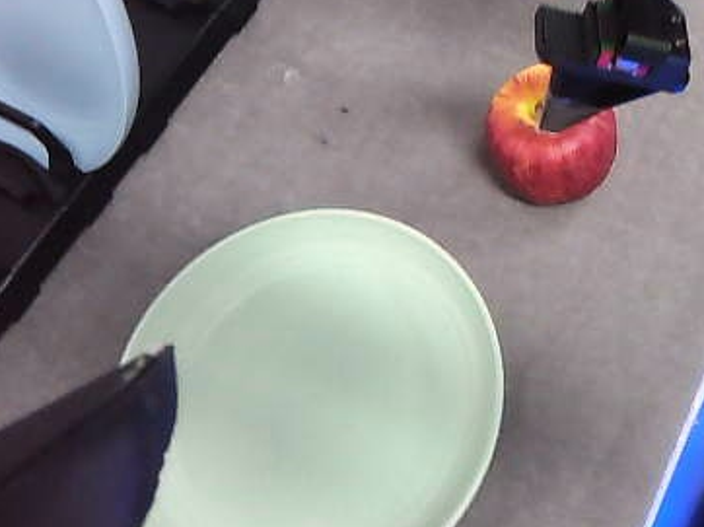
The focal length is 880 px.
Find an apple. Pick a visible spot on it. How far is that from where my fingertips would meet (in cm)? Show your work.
Where the fingertips would meet: pixel (470, 370), depth ≈ 13.3 cm
Apple: pixel (541, 166), depth ≈ 44.8 cm
Ahead = object depth - fingertip depth = 44.8 - 13.3 = 31.5 cm
Right of the fingertips ≈ 3.6 cm
Down from the fingertips ≈ -4.0 cm
Distance = sqrt(ahead^2 + right^2 + down^2) = sqrt(31.5^2 + 3.6^2 + (-4.0)^2) = 32.0 cm
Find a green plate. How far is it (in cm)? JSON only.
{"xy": [333, 337], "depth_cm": 47.6}
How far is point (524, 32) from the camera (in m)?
0.551
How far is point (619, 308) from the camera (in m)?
0.465
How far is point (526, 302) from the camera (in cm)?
47.3
